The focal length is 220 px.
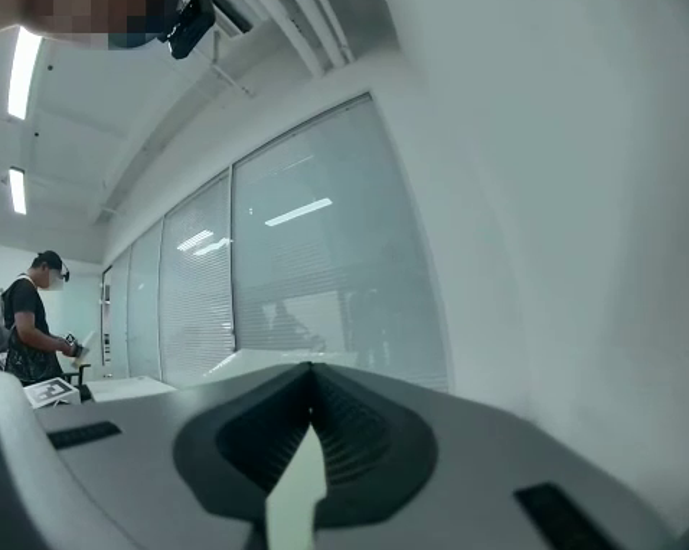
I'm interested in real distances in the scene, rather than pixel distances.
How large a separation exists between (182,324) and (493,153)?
2116 mm

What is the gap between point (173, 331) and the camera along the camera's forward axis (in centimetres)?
139.5

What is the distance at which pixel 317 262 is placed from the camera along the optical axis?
3.264 ft

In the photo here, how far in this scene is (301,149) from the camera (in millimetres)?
1098

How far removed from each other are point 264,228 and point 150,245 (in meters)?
1.667

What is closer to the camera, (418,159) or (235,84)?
(418,159)

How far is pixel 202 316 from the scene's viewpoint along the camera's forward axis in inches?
49.78

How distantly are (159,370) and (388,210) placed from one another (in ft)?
7.294

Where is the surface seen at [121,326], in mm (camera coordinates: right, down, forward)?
(-2814, 746, 1925)

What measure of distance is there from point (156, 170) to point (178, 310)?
6.462ft

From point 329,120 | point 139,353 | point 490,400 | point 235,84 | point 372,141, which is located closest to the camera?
point 490,400

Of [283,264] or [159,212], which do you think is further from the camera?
[159,212]

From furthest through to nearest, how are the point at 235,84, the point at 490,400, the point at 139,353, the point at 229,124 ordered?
the point at 139,353
the point at 229,124
the point at 235,84
the point at 490,400

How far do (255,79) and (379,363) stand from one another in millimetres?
2288

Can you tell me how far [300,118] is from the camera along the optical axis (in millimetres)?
1110

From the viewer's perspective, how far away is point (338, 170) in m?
1.002

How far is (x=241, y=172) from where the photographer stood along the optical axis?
126.6 centimetres

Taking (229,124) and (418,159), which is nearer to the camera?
(418,159)

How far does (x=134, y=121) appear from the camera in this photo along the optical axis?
1.328m

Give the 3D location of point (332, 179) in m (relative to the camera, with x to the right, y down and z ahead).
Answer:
(-0.053, -0.473, 1.010)

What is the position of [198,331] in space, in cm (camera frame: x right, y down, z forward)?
(-98.6, 41.3, 127.2)

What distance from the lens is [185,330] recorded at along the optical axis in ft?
4.375

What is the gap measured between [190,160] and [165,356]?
181.6cm
